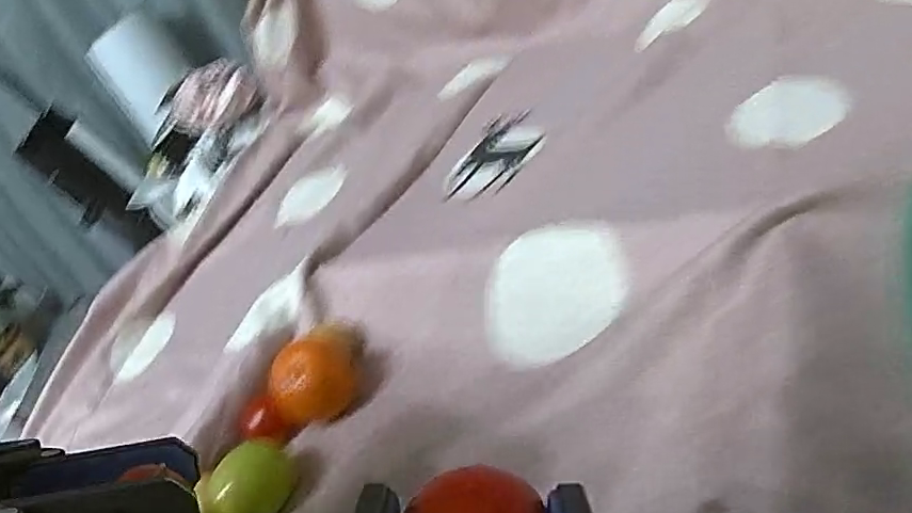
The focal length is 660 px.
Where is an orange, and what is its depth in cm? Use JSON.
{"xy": [312, 382], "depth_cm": 31.0}
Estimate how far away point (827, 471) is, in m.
0.17
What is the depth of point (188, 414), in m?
0.37
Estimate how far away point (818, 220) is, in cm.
22.4
